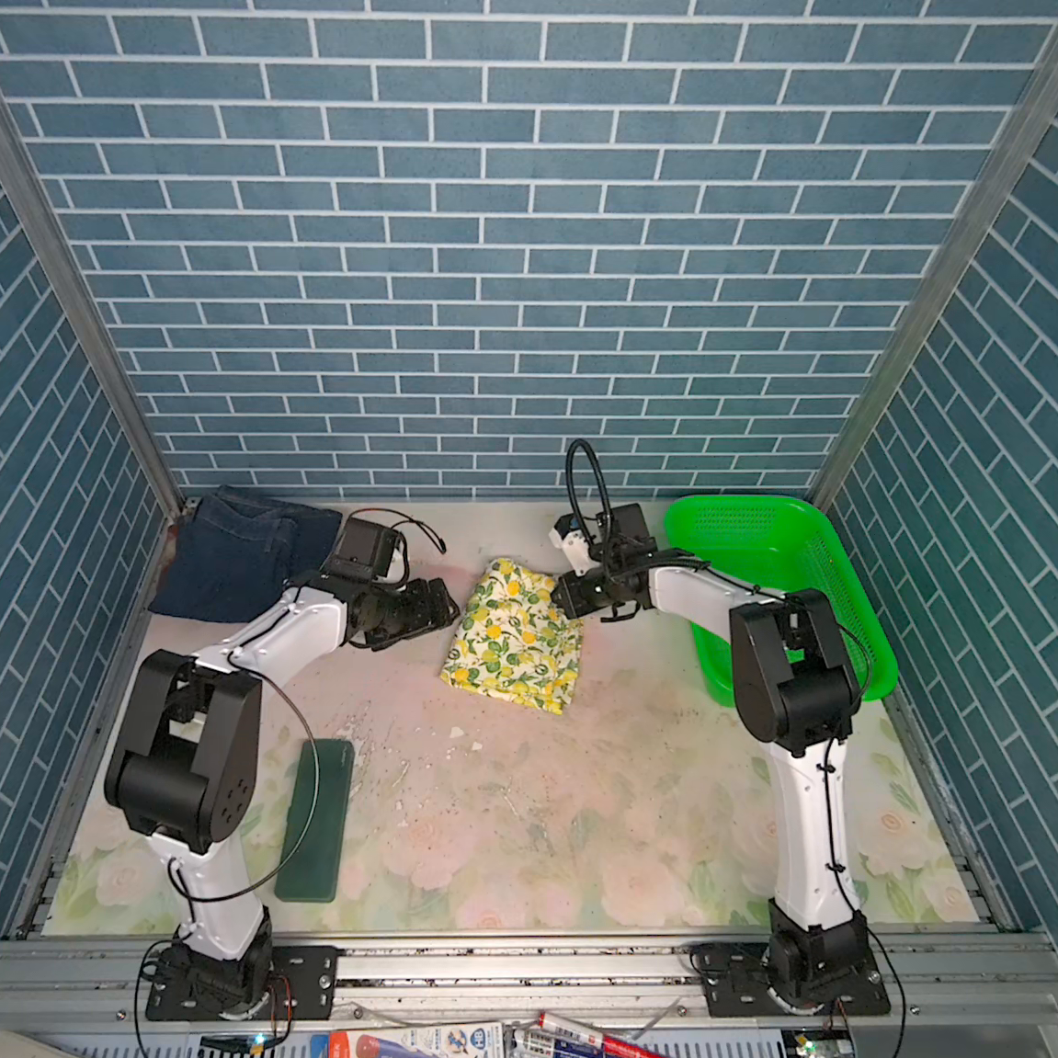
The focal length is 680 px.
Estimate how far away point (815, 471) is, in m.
1.241
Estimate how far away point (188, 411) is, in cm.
112.8
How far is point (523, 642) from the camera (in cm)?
102.7
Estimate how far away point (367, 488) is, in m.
1.272
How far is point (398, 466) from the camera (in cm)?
122.5
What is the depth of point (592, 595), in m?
0.962
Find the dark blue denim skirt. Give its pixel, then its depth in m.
(231, 550), 1.087 m
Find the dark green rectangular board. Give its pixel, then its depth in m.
(311, 867), 0.811 m
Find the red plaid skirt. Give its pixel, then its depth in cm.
(175, 531), 112.3 cm
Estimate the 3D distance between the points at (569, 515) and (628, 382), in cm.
26.1
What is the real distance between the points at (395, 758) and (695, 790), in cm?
40.4
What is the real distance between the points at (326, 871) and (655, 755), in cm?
45.9
